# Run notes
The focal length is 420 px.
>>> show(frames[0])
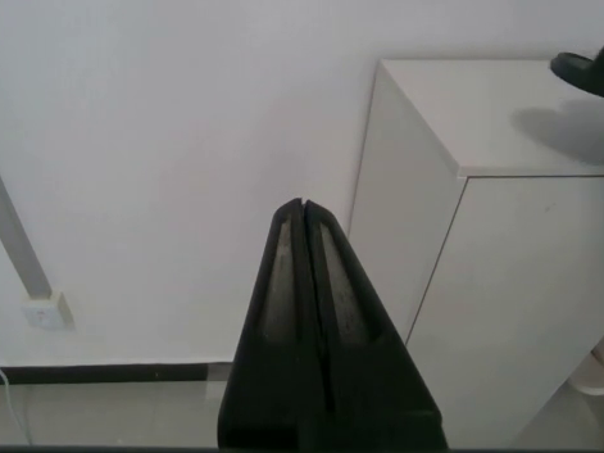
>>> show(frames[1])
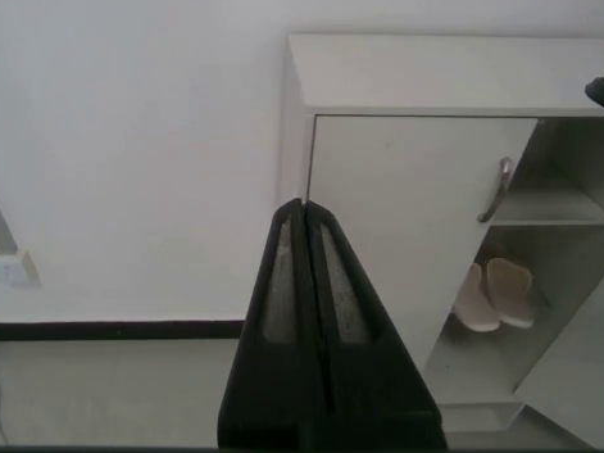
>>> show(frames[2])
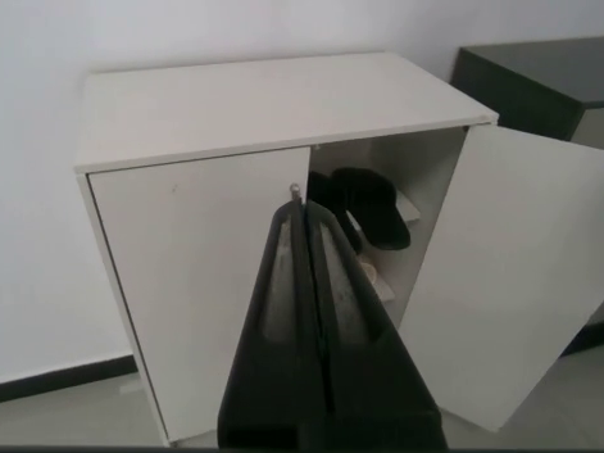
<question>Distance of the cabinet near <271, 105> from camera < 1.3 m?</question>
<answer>yep</answer>
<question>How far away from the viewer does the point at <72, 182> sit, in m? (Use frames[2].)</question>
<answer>around 0.71 m</answer>
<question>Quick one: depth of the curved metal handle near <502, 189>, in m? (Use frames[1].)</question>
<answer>around 0.54 m</answer>
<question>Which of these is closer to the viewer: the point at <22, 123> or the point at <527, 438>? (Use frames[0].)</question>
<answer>the point at <22, 123></answer>
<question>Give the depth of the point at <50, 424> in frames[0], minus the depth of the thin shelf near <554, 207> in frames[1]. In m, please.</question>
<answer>0.18 m</answer>
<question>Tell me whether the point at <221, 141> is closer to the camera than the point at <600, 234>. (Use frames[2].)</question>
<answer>yep</answer>
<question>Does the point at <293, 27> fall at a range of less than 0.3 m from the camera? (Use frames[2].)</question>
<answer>nope</answer>
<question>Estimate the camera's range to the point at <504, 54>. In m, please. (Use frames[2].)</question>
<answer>around 0.80 m</answer>
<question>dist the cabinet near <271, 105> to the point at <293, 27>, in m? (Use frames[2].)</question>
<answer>around 0.23 m</answer>
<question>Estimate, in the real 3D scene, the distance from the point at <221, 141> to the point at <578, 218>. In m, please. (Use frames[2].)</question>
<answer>around 0.50 m</answer>
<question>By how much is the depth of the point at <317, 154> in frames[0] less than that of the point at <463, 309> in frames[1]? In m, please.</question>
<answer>0.14 m</answer>
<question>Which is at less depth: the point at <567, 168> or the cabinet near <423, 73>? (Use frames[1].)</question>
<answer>the cabinet near <423, 73></answer>
